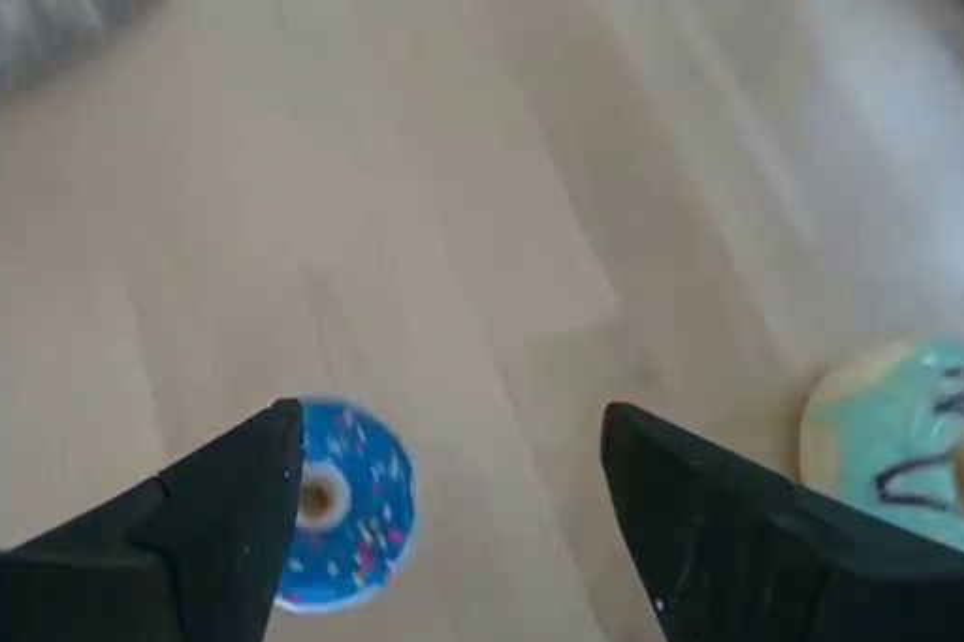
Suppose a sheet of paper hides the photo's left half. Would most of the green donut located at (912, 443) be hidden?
no
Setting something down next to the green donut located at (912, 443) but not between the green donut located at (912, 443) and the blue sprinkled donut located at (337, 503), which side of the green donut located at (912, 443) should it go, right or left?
right
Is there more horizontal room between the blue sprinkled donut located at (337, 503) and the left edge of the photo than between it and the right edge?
no
